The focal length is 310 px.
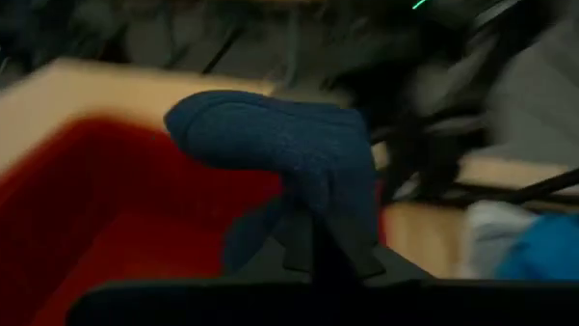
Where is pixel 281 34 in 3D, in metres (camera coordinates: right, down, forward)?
(-0.087, -1.465, 3.542)

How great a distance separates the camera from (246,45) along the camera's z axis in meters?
3.369

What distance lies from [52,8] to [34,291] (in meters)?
3.494

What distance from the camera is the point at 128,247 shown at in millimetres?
512

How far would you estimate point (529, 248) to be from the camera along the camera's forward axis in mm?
449

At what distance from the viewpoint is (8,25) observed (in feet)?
8.963

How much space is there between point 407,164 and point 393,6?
13.8 centimetres

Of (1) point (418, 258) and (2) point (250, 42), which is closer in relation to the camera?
(1) point (418, 258)

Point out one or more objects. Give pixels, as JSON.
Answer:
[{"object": "navy garment", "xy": [313, 206]}]

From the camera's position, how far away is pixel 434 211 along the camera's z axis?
2.102ft

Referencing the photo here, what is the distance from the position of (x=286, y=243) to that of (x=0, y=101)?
1017 mm

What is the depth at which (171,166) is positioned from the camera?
47.9 cm

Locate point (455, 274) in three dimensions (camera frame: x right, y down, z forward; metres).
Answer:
(0.291, 0.196, 0.538)

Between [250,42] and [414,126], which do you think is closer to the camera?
[414,126]

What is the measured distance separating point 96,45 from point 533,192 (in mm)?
3428

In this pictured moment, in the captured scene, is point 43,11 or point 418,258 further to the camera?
point 43,11

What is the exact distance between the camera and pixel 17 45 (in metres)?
2.690

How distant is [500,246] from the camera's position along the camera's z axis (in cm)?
50.4
